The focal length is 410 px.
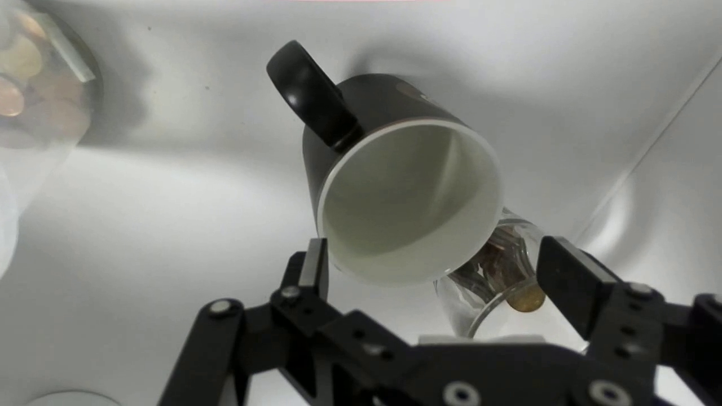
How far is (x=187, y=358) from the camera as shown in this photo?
0.296ft

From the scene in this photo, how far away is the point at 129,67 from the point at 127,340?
0.201m

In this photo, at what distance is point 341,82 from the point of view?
0.237 meters

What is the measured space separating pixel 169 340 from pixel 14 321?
9.8 centimetres

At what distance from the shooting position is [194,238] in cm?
27.2

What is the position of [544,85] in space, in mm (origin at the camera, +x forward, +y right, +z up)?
(263, 118, 76)

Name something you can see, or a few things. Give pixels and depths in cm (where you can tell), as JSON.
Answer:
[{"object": "clear round glass", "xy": [458, 305]}, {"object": "cylindrical black ceramic mug", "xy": [395, 192], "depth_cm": 25.1}]

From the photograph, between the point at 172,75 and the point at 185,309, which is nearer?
the point at 172,75

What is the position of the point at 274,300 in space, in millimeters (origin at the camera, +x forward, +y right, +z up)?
(113, -24, -27)

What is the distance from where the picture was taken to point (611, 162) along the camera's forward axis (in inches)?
12.05

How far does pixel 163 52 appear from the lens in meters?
0.215

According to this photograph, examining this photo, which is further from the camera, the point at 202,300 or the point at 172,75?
the point at 202,300

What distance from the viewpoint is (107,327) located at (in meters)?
0.293

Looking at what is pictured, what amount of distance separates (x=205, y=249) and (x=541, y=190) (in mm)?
246

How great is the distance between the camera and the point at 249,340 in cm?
10.8

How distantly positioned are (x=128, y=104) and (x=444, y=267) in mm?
192

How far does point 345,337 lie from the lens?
9.0 centimetres

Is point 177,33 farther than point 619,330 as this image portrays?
Yes
